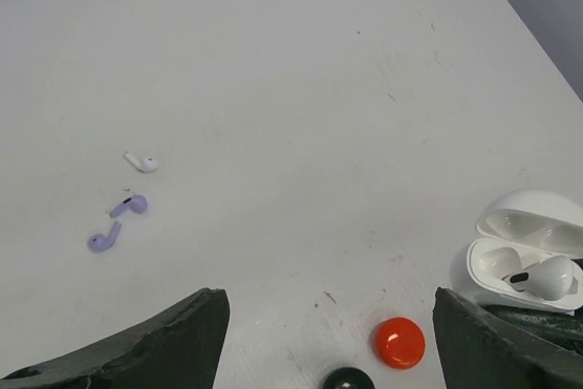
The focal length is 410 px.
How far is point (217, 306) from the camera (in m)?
0.14
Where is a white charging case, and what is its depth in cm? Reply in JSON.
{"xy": [528, 227], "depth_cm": 14.7}
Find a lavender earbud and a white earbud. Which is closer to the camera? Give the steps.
Lavender earbud: pixel (100, 242), depth ≈ 35.3 cm
White earbud: pixel (549, 279), depth ≈ 13.9 cm
Comparison: 13.9 < 35.3
Answer: white earbud
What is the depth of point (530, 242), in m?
0.15
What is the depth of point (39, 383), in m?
0.06
